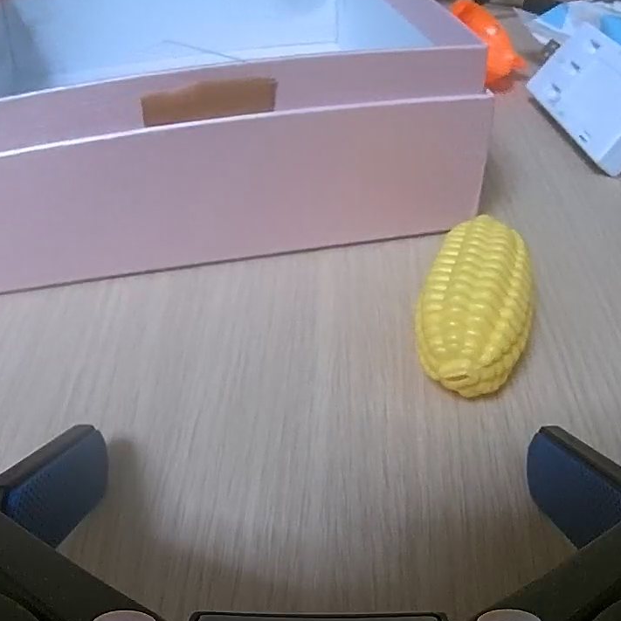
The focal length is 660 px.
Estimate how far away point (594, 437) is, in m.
0.16
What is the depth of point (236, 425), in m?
0.16
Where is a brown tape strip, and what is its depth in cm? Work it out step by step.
Pixel: (209, 100)
Endpoints: (141, 108), (276, 91)
Apparent size = √((276 − 141)² + (108 − 91)²) = 136 px
Physical size ≈ 3.9 cm
Depth = focal length × physical size ÷ apparent size = 660 × 3.9 ÷ 136 = 18.9 cm
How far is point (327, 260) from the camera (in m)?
0.21
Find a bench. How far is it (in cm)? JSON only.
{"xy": [50, 367], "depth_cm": 17.7}
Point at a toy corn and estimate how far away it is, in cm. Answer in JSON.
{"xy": [476, 306], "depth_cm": 15.5}
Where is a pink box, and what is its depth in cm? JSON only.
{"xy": [174, 189], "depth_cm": 19.3}
